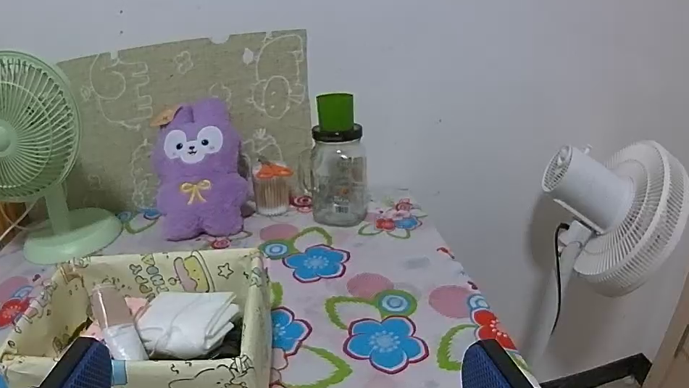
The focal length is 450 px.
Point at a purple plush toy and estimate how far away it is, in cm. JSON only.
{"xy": [202, 194], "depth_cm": 62.9}
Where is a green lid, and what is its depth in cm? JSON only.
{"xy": [335, 108], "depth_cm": 59.0}
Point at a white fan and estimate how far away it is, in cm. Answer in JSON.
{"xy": [629, 203], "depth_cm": 58.3}
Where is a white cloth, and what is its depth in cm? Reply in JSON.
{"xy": [178, 324], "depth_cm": 32.4}
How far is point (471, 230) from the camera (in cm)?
82.0
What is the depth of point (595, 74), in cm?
69.6
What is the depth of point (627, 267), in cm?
55.1
